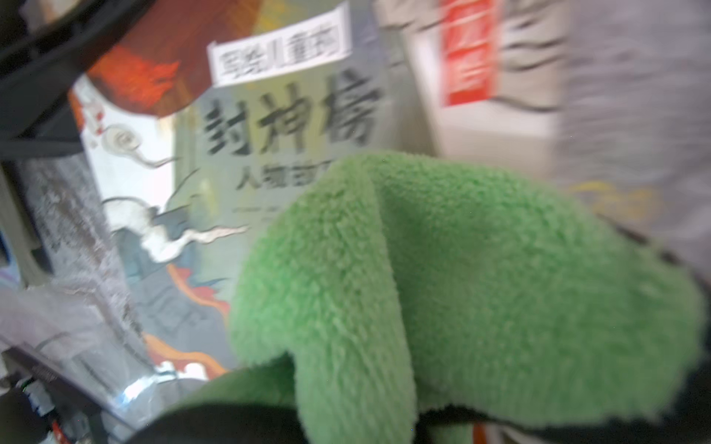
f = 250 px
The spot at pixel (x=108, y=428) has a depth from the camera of 241 mm.
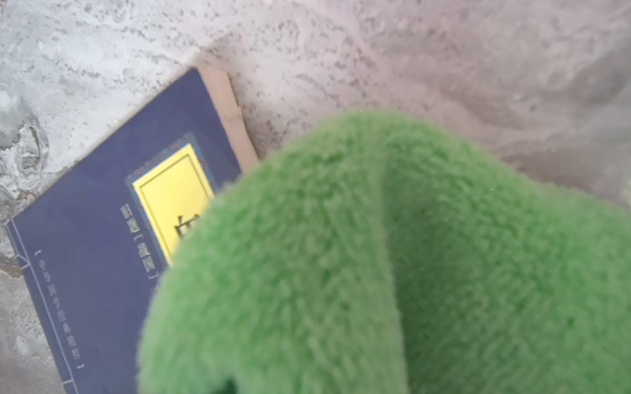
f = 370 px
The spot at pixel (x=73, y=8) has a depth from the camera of 145 mm.
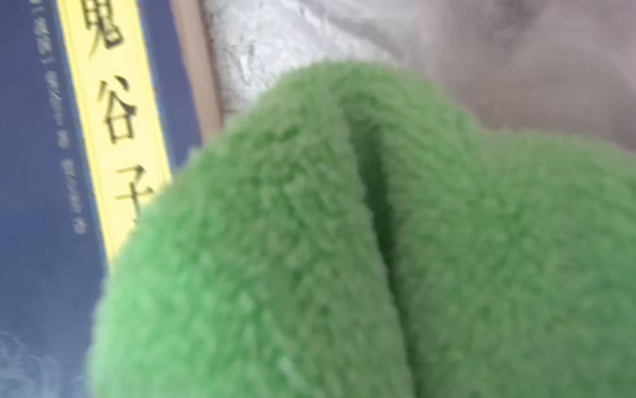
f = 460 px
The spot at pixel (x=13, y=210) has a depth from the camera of 147 mm.
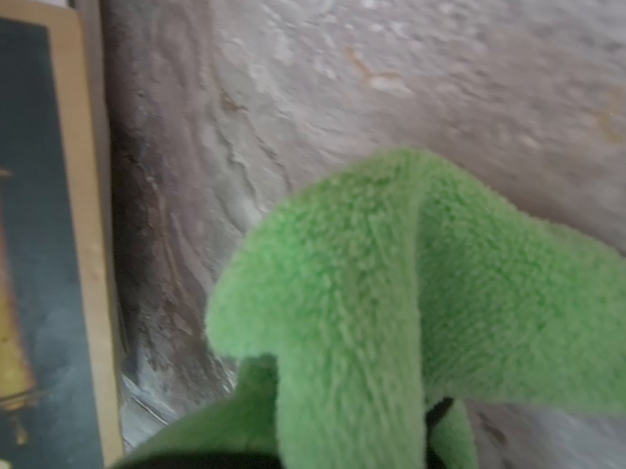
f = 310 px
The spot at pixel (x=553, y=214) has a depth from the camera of 80 mm.
